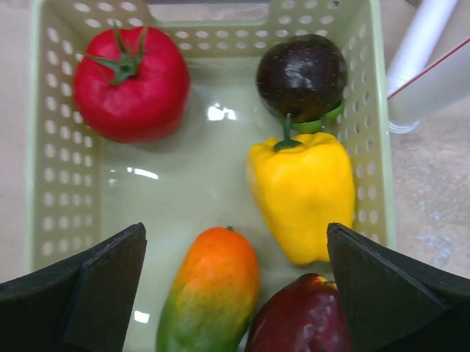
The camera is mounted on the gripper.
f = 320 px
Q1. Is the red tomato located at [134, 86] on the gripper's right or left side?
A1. Left.

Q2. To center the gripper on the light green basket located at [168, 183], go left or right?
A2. Left.

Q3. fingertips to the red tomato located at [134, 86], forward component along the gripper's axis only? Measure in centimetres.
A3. 10 centimetres.

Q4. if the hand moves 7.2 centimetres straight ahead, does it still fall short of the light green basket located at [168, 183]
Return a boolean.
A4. True

